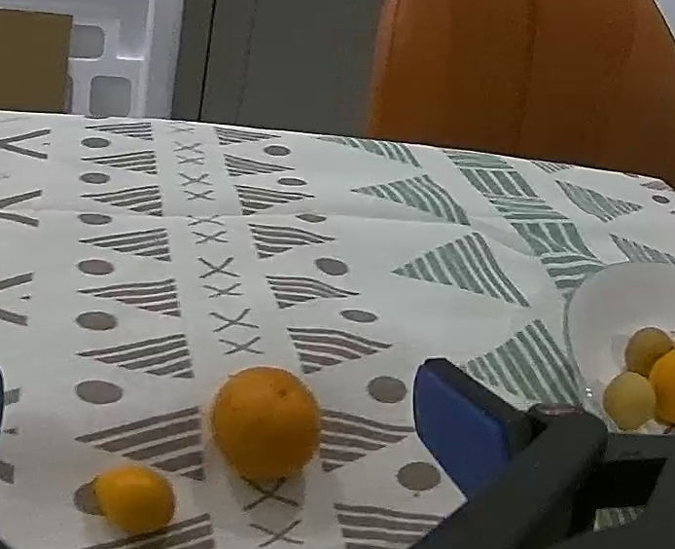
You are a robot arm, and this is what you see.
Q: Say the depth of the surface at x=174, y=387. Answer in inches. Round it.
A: 11 in
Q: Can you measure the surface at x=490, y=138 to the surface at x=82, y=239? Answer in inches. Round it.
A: 23 in
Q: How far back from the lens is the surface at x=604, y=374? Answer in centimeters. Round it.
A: 35 cm
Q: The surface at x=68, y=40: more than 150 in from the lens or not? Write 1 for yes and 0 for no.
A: 0
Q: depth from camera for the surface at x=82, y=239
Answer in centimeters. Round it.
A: 36 cm
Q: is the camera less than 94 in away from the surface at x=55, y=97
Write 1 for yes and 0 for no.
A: 1
